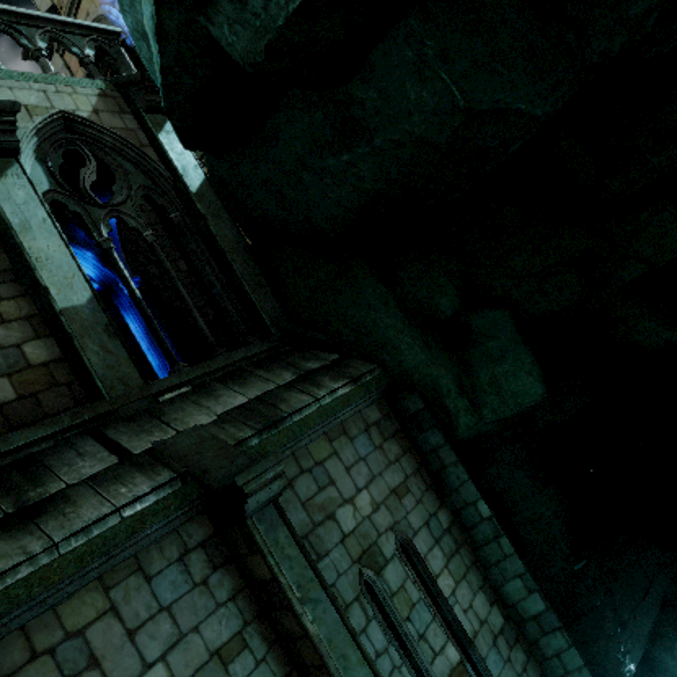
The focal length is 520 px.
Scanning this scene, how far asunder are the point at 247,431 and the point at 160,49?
4.38 m

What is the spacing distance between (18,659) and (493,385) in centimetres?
726

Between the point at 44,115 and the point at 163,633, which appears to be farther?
the point at 44,115

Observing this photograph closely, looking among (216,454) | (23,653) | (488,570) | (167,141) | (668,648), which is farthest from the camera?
(668,648)

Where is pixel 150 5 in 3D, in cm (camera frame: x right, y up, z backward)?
(-195, 334, -563)

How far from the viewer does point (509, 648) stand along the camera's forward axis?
772 cm

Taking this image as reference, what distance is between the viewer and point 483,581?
8.05 meters

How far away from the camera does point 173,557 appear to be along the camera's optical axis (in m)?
4.91

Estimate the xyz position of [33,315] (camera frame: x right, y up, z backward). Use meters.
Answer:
(-3.86, 0.28, -6.25)

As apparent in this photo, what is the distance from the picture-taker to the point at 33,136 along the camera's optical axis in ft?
24.7

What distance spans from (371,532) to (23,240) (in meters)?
5.87

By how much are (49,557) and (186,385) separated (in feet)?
10.3

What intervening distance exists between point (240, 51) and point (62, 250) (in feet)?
10.6

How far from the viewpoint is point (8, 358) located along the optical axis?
227 inches

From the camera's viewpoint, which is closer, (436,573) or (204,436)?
(204,436)

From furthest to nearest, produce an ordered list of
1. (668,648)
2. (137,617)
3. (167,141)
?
(668,648) > (167,141) > (137,617)

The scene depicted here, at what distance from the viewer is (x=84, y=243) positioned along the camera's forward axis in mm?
10383

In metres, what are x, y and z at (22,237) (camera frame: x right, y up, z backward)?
(-3.94, 1.24, -6.24)

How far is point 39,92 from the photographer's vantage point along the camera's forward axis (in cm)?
796

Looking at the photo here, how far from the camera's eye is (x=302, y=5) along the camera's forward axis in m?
4.74

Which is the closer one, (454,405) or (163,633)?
(163,633)

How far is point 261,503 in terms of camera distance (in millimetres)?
5215

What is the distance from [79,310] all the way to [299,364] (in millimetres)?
3290
